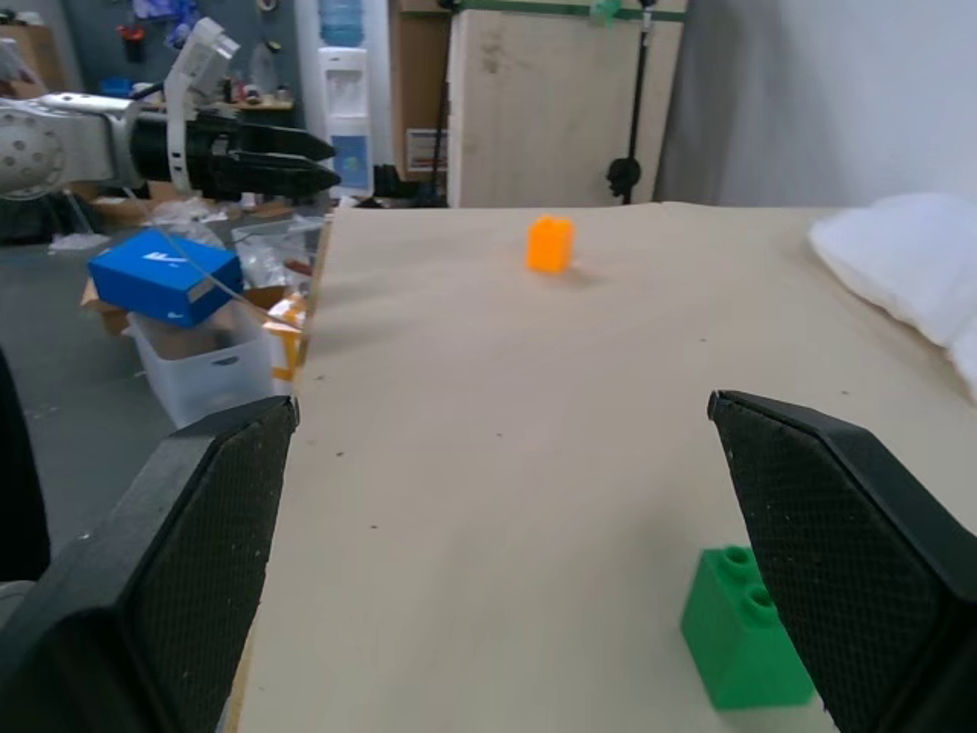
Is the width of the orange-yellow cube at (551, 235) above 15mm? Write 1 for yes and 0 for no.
1

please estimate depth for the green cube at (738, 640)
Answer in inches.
About 6.9in

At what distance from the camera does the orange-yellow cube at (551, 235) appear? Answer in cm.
About 51.3cm

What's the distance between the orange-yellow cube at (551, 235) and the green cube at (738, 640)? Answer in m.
About 0.388m

